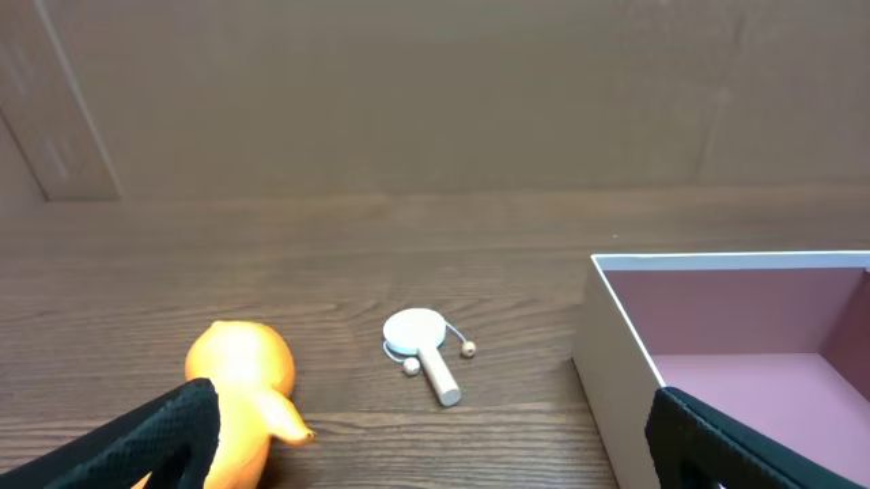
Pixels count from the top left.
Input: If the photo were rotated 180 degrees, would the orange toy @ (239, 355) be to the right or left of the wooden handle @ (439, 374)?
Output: Right
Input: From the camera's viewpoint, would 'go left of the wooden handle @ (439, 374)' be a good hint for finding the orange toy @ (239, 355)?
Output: Yes
